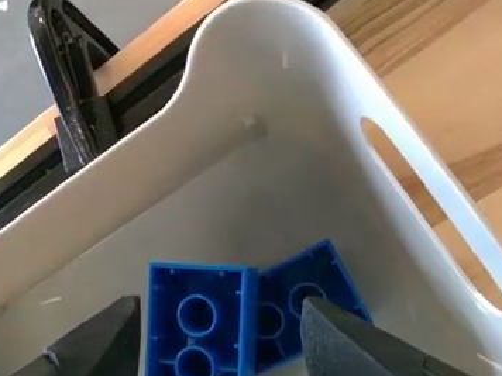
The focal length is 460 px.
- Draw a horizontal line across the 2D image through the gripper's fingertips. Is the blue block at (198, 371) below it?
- Yes.
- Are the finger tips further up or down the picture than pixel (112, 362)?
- In the picture, the finger tips appear further up.
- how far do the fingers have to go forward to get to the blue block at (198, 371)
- Looks like 24 mm.
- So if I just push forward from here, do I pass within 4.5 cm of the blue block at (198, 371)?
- yes
